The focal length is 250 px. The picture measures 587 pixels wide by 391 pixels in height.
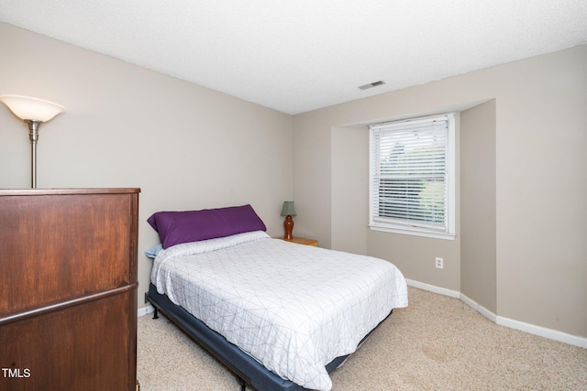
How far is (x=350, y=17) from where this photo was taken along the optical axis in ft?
6.07

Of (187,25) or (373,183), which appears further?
(373,183)

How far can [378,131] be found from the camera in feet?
12.5

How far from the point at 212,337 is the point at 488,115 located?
3.26 m

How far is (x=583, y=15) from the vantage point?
1792mm

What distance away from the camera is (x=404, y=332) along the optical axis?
2.32 metres

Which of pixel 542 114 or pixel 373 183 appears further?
pixel 373 183

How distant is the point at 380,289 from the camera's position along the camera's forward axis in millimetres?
2037

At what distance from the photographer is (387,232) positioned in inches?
148

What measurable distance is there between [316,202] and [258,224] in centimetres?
112

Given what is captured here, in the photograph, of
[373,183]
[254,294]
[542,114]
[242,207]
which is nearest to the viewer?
[254,294]

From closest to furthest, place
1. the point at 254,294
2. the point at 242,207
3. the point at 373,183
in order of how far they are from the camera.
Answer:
the point at 254,294
the point at 242,207
the point at 373,183

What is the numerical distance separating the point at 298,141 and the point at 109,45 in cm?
270

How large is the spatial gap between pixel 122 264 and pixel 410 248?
341 centimetres

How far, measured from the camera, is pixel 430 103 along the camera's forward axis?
293cm

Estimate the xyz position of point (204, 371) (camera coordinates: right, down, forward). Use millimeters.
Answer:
(-650, 1281, 1845)

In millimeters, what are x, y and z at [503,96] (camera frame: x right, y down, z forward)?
(2050, -965, 2471)

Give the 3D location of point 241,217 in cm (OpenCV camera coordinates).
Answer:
(-64, 27, 315)

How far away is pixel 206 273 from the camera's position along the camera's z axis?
199cm

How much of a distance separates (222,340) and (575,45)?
3.67 meters

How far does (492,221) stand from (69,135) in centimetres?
409

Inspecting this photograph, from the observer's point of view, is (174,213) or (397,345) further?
(174,213)

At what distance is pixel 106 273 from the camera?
3.33 ft
